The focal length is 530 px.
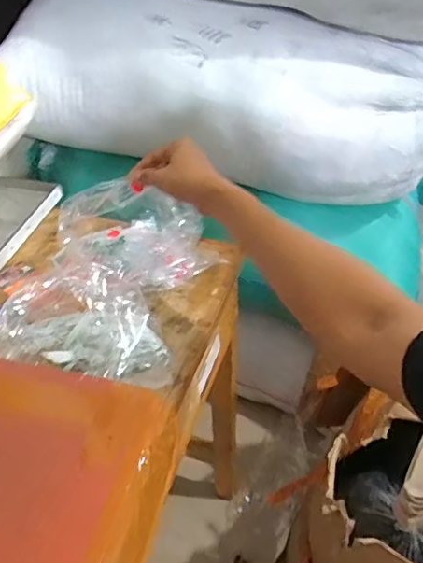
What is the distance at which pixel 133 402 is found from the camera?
1.452ft

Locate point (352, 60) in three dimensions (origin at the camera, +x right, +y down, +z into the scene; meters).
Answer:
(0.235, -0.369, 0.872)

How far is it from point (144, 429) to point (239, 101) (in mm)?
639

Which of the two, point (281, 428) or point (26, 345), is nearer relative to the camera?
point (26, 345)

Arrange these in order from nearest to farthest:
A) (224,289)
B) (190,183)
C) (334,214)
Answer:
(190,183) < (224,289) < (334,214)

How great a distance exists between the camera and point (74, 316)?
66.7 cm

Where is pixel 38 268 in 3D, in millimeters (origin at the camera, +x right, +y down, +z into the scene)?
(-251, -19, 769)

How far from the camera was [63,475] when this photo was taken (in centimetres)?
41.0

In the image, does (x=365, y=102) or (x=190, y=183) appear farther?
(x=365, y=102)

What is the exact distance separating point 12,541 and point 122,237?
0.461m

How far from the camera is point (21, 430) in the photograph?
1.372 feet

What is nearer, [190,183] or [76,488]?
[76,488]

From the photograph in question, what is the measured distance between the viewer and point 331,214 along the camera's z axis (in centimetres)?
114.7

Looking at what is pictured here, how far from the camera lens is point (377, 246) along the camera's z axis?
1.177 meters

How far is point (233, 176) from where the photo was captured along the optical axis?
1035 mm

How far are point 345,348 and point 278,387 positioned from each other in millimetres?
1002

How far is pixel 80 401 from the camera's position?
434mm

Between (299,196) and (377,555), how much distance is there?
61.7cm

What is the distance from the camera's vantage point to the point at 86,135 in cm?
102.9

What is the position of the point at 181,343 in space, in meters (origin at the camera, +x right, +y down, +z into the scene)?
(-0.037, 0.076, 0.665)

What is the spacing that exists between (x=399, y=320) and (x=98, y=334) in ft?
1.145

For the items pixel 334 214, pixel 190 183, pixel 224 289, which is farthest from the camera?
pixel 334 214

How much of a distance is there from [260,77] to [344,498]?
688 millimetres
